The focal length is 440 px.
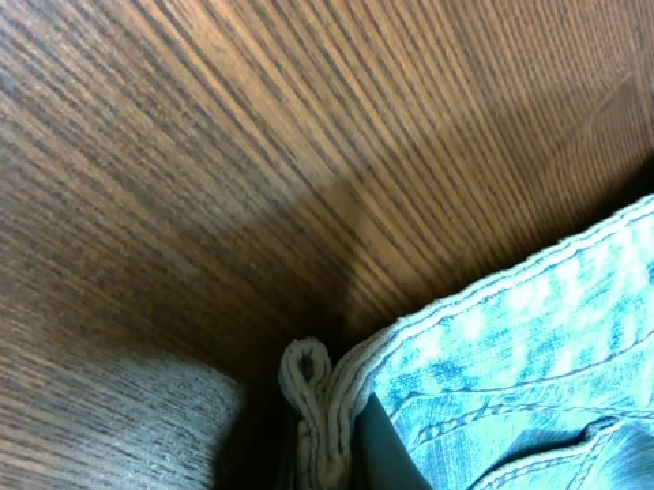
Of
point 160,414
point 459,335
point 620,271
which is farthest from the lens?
point 620,271

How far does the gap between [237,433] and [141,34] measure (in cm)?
8.3

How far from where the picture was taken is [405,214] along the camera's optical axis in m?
0.105

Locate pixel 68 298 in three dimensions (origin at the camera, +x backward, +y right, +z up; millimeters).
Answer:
(-75, -44, -9)

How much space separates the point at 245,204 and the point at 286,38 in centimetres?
3.1

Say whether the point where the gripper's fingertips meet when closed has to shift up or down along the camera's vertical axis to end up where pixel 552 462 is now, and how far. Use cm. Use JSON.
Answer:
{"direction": "down", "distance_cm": 5.4}

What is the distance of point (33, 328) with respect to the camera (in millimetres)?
74

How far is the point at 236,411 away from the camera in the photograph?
0.099 meters

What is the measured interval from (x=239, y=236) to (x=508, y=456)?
13.9cm

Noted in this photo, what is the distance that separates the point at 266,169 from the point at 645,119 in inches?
5.14

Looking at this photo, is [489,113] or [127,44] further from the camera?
[489,113]

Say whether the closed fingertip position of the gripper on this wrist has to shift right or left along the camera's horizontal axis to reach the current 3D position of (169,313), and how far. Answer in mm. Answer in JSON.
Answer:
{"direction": "left", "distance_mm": 29}

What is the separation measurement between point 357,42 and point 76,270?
0.066 metres

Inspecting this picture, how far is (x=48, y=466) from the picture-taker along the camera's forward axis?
0.082m

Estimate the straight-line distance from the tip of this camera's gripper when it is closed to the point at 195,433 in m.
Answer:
0.029

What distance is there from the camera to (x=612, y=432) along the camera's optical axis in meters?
0.184

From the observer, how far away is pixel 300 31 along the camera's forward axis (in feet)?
0.260

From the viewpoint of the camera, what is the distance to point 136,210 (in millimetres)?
76

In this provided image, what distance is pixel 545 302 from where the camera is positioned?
0.135m

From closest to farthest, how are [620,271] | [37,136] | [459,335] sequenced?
[37,136], [459,335], [620,271]

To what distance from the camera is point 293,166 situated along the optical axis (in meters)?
0.087

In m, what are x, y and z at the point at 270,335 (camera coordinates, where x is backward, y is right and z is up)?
(-0.097, -0.012, -0.020)

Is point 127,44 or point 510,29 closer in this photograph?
point 127,44

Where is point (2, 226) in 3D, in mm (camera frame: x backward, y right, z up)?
(-67, -50, 3)

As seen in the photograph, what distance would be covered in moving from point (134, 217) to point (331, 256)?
0.136 ft

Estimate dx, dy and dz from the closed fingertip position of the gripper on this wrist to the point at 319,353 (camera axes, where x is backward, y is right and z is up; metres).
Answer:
(-0.001, -0.001, 0.010)

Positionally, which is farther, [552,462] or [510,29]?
[552,462]
